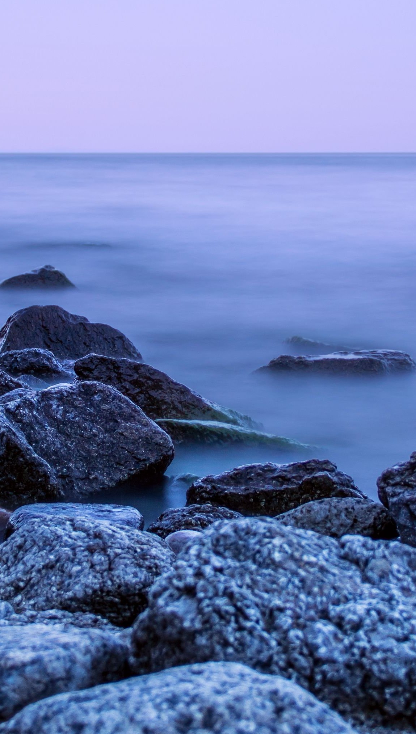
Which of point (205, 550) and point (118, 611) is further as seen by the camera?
point (118, 611)

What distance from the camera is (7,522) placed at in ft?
15.6

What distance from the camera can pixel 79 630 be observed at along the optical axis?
2.45m

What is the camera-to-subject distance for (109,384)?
6701 millimetres

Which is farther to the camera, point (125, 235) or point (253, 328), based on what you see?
point (125, 235)

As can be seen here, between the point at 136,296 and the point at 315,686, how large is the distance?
12.8 m

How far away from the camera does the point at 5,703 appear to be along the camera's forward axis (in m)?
2.11

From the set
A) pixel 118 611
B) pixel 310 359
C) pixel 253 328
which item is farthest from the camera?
pixel 253 328

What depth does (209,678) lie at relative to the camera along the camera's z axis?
2.02m

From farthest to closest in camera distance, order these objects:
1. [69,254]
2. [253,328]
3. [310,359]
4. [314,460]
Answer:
[69,254], [253,328], [310,359], [314,460]

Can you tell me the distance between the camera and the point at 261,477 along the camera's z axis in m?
5.18

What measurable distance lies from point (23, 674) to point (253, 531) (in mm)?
814

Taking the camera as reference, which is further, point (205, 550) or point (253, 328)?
point (253, 328)

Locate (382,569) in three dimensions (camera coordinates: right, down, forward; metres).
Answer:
(0.56, 0.64, 2.55)

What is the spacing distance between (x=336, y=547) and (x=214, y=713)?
0.88m

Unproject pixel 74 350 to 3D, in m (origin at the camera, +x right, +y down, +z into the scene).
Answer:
(-1.51, -0.19, 8.95)

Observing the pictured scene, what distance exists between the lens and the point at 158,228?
23.5 metres

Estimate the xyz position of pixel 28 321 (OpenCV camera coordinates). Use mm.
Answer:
(-2019, -506, 8875)

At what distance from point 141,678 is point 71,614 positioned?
3.00 feet

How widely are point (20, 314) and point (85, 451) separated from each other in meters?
3.86

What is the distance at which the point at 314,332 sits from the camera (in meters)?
12.3

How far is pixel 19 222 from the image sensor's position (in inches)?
937

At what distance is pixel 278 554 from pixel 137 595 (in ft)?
2.60
